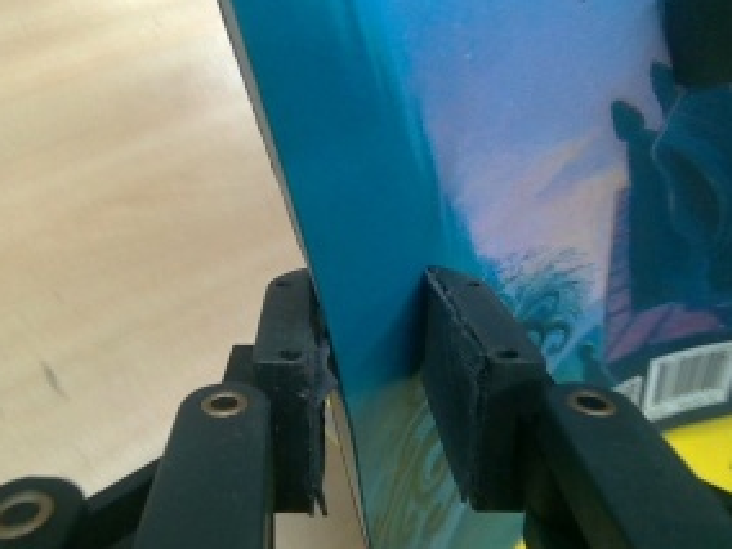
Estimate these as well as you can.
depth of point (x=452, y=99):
3.7 inches.
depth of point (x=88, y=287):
9.1 inches.
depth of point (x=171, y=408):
8.2 inches.
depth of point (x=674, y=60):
4.5 inches.
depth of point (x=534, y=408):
2.9 inches.
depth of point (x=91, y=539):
2.3 inches.
